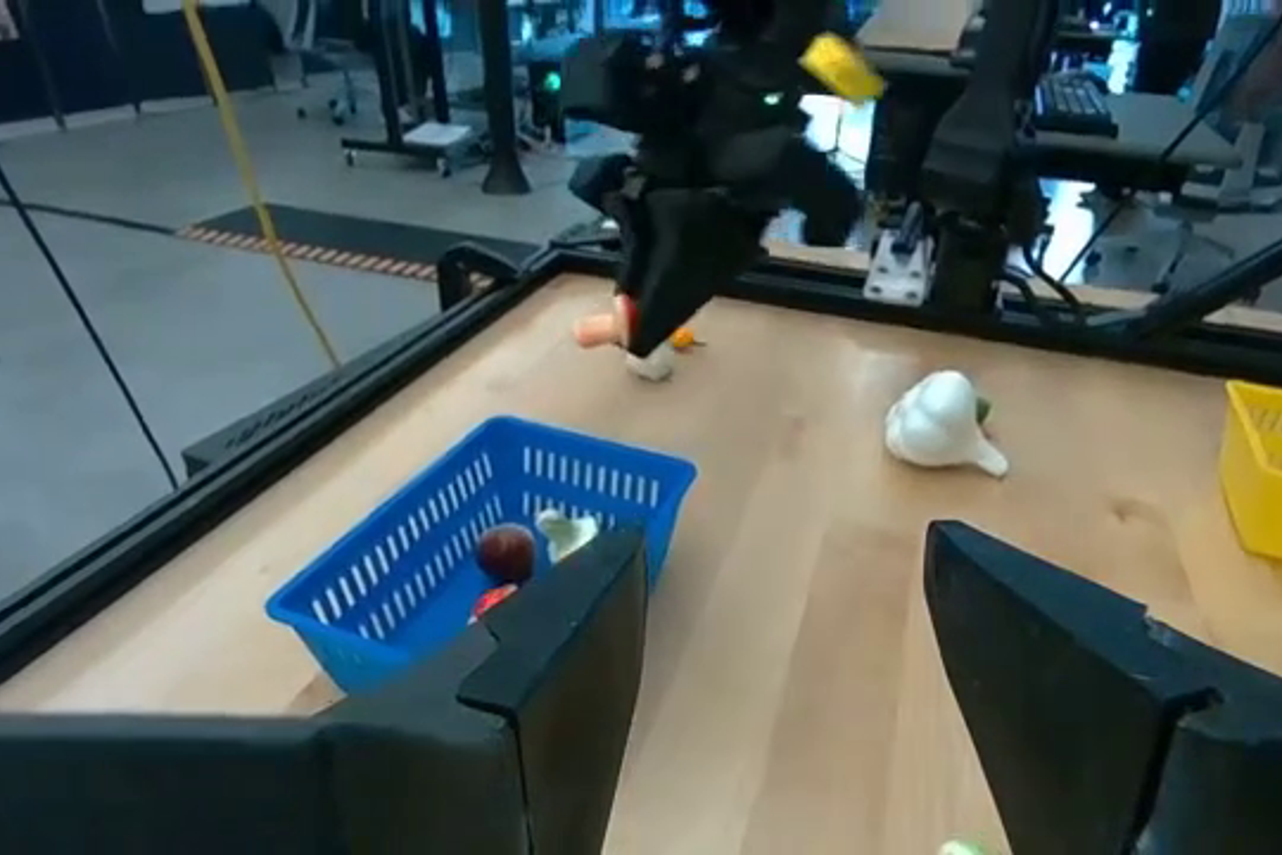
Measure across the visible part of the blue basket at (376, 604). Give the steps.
Actual span ≈ 17.6 cm
Edge pixels: (268, 612), (681, 461)
Span in pixels = √((681 − 268)² + (612 − 461)²) = 440 px
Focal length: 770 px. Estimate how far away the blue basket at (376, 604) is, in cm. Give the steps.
Depth = focal length × actual span ÷ span in pixels = 770 × 17.6 ÷ 440 = 30.8 cm
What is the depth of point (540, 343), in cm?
59.2
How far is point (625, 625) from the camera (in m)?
0.09
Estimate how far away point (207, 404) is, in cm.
204.4
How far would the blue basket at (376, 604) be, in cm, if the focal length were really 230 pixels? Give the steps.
Depth = focal length × actual span ÷ span in pixels = 230 × 17.6 ÷ 440 = 9.2 cm
